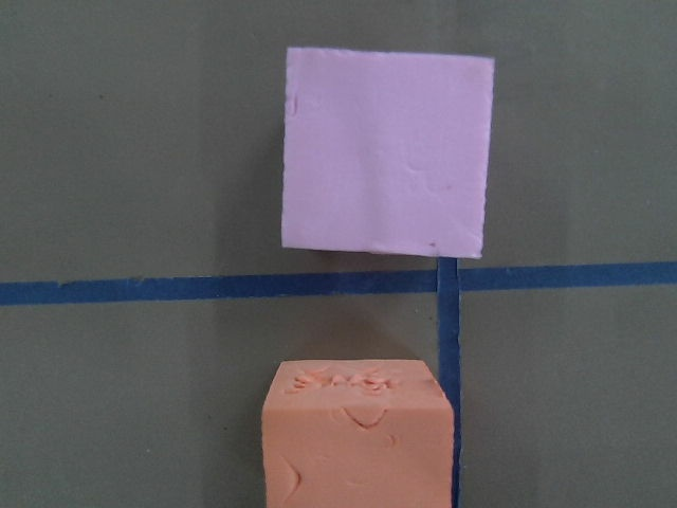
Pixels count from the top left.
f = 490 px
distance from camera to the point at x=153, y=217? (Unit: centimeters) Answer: The point at x=153, y=217 sits about 21cm away.
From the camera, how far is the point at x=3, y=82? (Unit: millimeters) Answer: That's 201mm.
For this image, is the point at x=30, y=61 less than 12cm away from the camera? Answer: No.
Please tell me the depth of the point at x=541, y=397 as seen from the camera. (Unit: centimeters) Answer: Estimated at 22cm.
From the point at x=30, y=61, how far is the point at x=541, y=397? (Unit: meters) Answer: 0.26m or so.
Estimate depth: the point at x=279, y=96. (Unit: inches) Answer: About 8in.
